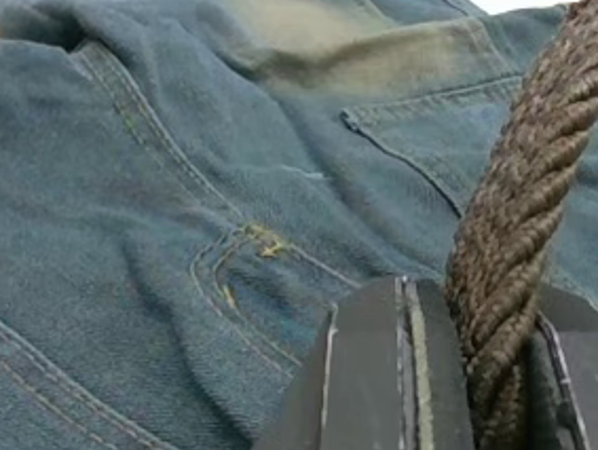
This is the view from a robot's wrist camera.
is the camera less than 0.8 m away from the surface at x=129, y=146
yep

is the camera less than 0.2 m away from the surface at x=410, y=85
nope

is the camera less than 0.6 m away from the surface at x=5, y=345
yep

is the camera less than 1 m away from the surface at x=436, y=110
yep

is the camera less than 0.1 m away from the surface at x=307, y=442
yep

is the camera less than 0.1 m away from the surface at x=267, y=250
nope

